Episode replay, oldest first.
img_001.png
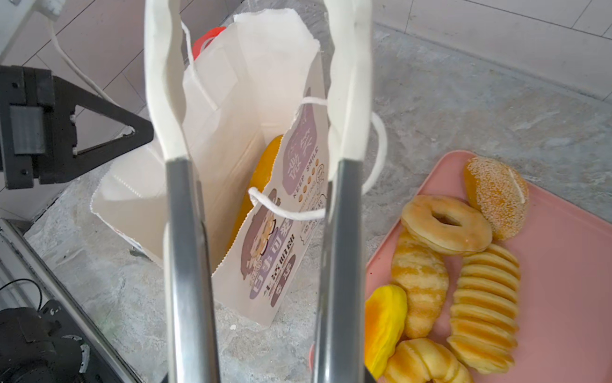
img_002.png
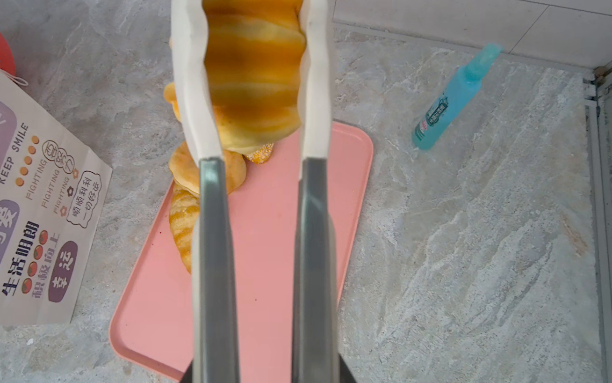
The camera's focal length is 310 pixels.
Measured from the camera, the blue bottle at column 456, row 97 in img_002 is 39.8 cm away.
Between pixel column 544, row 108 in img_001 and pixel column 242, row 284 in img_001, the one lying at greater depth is pixel column 544, row 108 in img_001.
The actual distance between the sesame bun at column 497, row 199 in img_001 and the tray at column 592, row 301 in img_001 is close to 15.2 cm.
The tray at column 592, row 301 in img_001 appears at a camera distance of 42.9 cm.
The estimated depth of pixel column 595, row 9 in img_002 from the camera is 51.0 cm.
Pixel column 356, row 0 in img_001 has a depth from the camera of 9.5 cm.
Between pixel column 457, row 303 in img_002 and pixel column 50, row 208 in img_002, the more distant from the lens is pixel column 457, row 303 in img_002.
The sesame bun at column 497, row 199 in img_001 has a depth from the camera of 43.6 cm.
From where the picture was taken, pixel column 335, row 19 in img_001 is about 9.8 cm away.
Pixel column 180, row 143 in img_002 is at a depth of 47.5 cm.
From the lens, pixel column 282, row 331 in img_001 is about 43.2 cm away.
